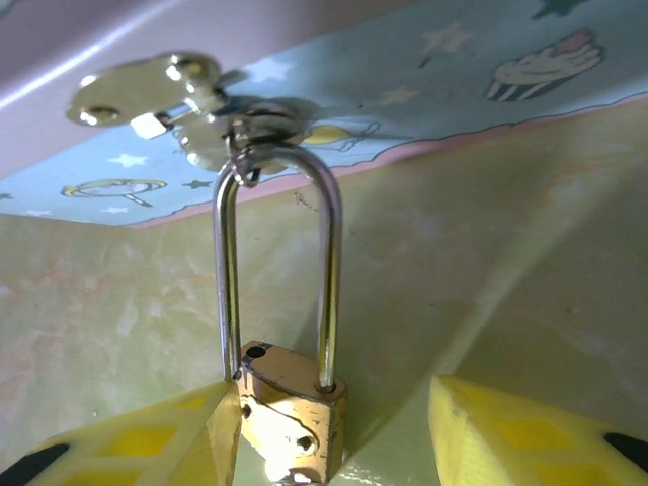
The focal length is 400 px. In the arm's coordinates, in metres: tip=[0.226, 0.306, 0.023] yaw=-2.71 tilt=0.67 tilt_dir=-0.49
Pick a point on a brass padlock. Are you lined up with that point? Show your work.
Brass padlock: at (294, 397)
Going straight down, the gripper lands at: (334, 398)
Error right in the image ≈ -0.009 m
Error up in the image ≈ 0.001 m
Image right, in the arm's axes = (cos(yaw), sin(yaw)) = (cos(-2.71), sin(-2.71)) = (-0.908, -0.418)
Image up, in the arm's axes = (-sin(yaw), cos(yaw)) = (0.418, -0.908)
Move = error right × image right + error up × image up = -0.009 × (-0.908, -0.418) + 0.001 × (0.418, -0.908) = (0.009, 0.003) m
Target = tip + move = (0.226, 0.306) + (0.009, 0.003) = (0.235, 0.309) m
Distance to move = √(0.009² + 0.003²) = 0.009 m
Lined up (within 0.02 m)? 0.009 < 0.02, so yes
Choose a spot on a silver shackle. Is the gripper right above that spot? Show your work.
Silver shackle: at (291, 156)
Going straight down, the gripper lands at: (334, 398)
Error right in the image ≈ 0.006 m, after correcting for the viewing angle (in raw pixels, the point is left of the landing spot)
Error up in the image ≈ 0.050 m
Image right, in the arm's axes = (cos(yaw), sin(yaw)) = (cos(-2.71), sin(-2.71)) = (-0.908, -0.418)
Image up, in the arm's axes = (-sin(yaw), cos(yaw)) = (0.418, -0.908)
Move = error right × image right + error up × image up = 0.006 × (-0.908, -0.418) + 0.050 × (0.418, -0.908) = (0.015, -0.048) m
Target = tip + move = (0.226, 0.306) + (0.015, -0.048) = (0.241, 0.258) m
Distance to move = √(0.015² + (-0.048)²) = 0.050 m
Lined up (within 0.02 m)? 0.050 ≥ 0.02, so no
